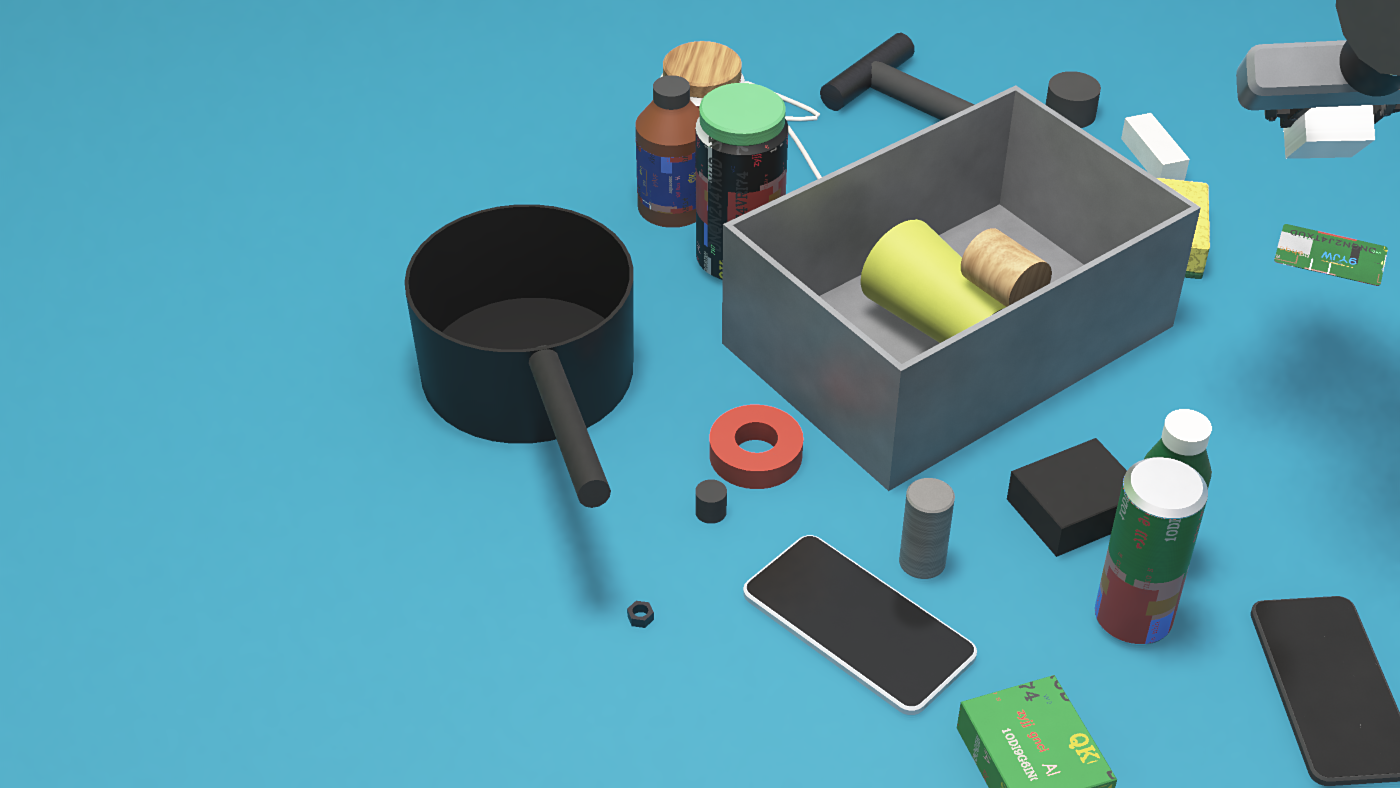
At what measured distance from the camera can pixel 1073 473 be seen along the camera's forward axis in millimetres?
1342

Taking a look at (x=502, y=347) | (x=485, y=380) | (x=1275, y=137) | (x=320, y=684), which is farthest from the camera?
(x=1275, y=137)

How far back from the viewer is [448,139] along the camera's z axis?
168.1cm

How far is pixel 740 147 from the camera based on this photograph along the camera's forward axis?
1.443 m

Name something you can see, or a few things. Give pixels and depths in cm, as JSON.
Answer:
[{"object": "phone", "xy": [1331, 689], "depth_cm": 123.3}, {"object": "cylinder", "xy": [1003, 267], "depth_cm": 138.7}]

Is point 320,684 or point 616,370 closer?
point 320,684

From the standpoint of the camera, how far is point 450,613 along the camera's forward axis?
128.9 cm

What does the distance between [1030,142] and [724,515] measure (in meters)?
0.431

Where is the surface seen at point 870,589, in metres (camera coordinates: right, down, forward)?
(0.117, 0.134, 1.294)

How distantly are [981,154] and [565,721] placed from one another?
61.4cm

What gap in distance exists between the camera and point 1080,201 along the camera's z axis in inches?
59.91

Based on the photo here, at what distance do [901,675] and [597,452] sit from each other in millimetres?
299

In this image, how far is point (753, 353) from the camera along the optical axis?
1.451m

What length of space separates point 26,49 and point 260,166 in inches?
12.26

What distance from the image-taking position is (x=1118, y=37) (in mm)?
1800

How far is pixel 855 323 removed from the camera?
149.9 cm

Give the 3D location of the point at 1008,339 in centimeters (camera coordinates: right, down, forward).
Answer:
(22.2, -3.9, 135.4)

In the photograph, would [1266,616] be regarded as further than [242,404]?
No
